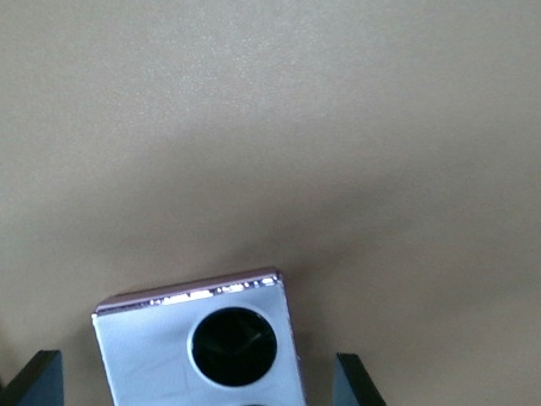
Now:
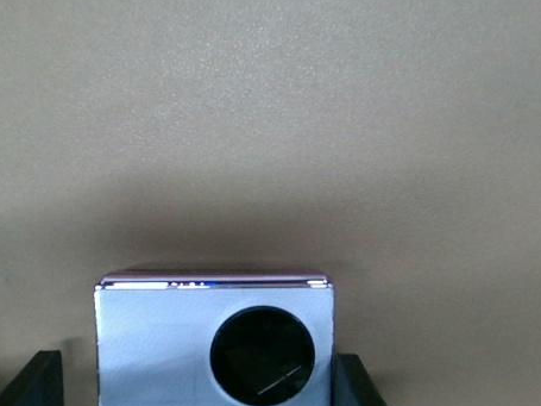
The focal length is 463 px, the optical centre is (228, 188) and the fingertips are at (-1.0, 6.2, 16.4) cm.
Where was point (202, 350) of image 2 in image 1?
[185, 350]
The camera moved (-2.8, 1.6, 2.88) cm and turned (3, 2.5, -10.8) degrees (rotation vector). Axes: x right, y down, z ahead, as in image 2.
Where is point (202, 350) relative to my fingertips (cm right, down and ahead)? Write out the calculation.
In image 1: (185, 350)
Lens distortion: small
Without the rotation = (185, 350) rotated by (-3, -2.5, 10.8) degrees = (131, 366)
Shift in x = 131 - 202 = -71 px
Pixels from centre = 131 - 228 = -97 px
Depth = (focal length · move right - pixels from centre · move ahead) / shift = (463 · (-2.8) - (-97) · 2.88) / (-71) = (-1296.4 - (-279.36)) / (-71) = -1017.04 / (-71) = 14.3 cm
Right of the camera = (x - centre x) · depth / focal length = (202 - 228) · 14.3 / 463 = -0.8 cm
Down from the camera = (y - centre y) · depth / focal length = (350 - 188) · 14.3 / 463 = 5.0 cm
Offset = (right, down, depth) - fingertips = (-0.8, 5.0, 14.3) - (-1.0, 6.2, 16.4) = (0.2, -1.2, -2.1) cm
Between the fingers? maybe
